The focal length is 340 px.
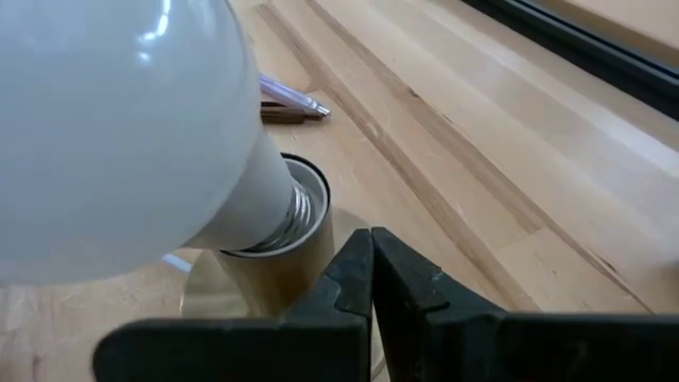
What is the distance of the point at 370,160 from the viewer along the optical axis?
22.2 cm

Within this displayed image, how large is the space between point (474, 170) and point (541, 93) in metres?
0.106

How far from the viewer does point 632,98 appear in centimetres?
25.6

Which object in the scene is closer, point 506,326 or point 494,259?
point 506,326

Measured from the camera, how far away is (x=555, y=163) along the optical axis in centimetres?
21.5

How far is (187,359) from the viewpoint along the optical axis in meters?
0.035

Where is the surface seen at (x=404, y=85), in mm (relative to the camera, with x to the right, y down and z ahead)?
(53, -85, 275)

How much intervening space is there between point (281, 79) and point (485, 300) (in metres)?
0.261

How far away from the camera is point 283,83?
28.2 centimetres

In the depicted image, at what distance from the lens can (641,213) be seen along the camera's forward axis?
189mm

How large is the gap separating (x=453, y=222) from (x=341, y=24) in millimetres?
250

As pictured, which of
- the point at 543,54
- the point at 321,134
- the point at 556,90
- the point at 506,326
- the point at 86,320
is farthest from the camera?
the point at 543,54

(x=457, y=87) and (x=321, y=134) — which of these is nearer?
(x=321, y=134)

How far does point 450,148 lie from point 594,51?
0.532ft

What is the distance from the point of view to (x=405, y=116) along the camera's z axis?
9.85 inches

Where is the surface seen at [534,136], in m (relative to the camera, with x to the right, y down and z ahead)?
(0.132, -0.038, 0.233)

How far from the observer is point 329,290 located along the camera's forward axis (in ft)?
0.221

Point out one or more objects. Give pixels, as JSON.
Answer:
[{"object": "brass socket", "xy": [271, 280]}, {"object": "white lightbulb", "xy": [118, 127]}]
